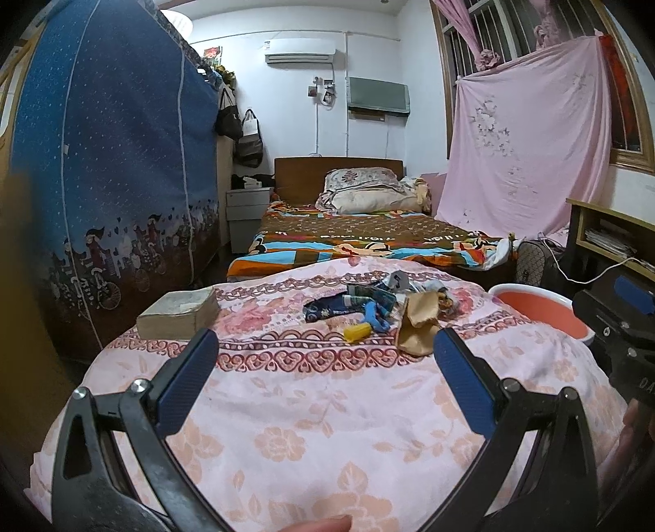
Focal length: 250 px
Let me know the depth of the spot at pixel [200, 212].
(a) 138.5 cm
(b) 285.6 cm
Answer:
a
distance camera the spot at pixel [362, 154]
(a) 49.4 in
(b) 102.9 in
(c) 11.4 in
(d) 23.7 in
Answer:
b
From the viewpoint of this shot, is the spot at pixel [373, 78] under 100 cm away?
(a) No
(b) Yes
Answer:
a
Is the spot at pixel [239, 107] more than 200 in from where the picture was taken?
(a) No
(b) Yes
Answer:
a
